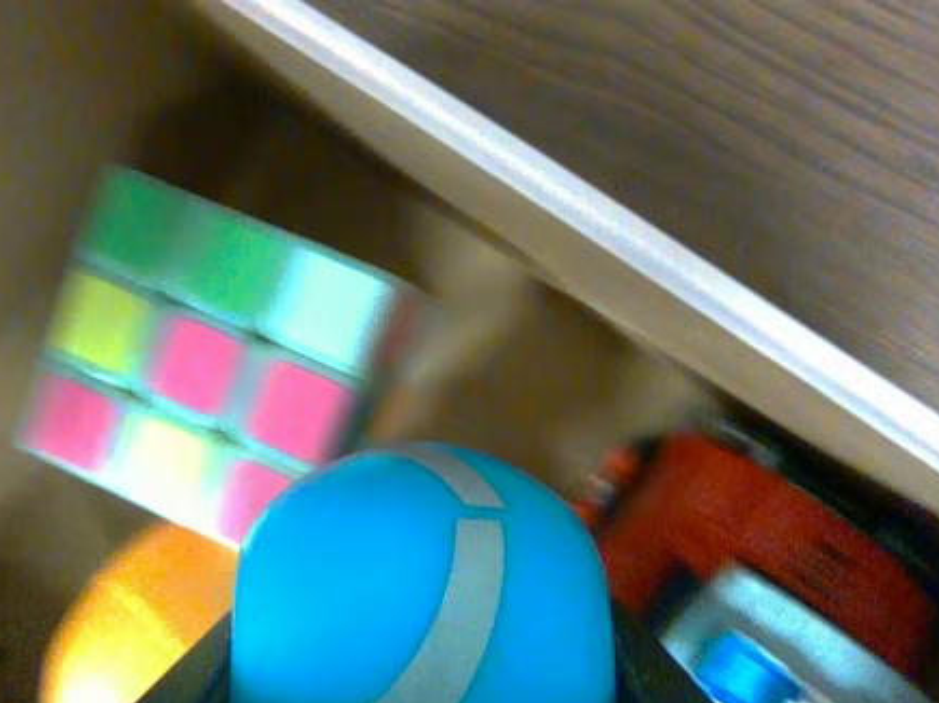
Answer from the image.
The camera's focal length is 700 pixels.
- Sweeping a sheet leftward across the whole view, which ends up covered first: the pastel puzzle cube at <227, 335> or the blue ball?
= the blue ball
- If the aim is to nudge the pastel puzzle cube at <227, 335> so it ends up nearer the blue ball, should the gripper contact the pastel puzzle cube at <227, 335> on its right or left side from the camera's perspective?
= left
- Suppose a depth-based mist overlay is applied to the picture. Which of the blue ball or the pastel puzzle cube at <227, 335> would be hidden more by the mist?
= the pastel puzzle cube
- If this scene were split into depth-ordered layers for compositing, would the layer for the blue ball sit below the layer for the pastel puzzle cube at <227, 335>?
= no
